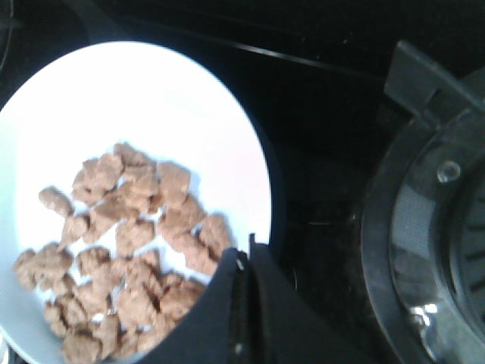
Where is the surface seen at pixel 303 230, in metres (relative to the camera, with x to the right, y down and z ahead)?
(0.032, 0.029, 0.191)

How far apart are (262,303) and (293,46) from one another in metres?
0.158

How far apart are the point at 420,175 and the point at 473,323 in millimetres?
63

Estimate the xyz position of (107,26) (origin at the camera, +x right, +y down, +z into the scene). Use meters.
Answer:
(-0.083, -0.092, 0.236)

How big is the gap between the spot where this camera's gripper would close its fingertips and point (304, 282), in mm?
82

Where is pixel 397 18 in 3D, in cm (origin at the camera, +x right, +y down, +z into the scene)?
(8.1, -7.9, 19.3)

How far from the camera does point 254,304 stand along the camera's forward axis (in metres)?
0.081

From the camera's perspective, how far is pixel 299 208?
0.192m

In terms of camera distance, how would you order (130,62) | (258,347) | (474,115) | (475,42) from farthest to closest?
(130,62), (475,42), (474,115), (258,347)

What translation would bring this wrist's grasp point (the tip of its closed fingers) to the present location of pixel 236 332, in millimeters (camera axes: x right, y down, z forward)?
(-4, -2, -46)

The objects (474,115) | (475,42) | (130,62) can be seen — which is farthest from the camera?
(130,62)

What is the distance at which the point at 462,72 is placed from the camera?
0.595 ft

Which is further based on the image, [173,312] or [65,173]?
[65,173]

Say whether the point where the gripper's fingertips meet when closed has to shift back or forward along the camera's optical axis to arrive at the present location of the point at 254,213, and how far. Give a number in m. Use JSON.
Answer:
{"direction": "forward", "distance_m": 0.067}

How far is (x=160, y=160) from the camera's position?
0.212 metres

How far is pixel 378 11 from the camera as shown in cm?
19.5

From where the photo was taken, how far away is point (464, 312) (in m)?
0.149

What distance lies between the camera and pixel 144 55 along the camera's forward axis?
0.667 ft

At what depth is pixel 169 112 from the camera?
211 mm

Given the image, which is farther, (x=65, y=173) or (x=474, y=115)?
(x=65, y=173)

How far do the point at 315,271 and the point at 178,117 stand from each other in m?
0.111

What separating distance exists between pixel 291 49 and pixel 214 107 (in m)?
0.053

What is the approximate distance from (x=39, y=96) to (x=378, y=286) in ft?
0.699

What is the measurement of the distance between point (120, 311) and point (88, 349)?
0.082 ft

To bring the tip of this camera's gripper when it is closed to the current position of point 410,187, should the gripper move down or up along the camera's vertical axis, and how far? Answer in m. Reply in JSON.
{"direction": "up", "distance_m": 0.025}

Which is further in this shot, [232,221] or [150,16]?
[150,16]

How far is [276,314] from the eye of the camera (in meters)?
0.074
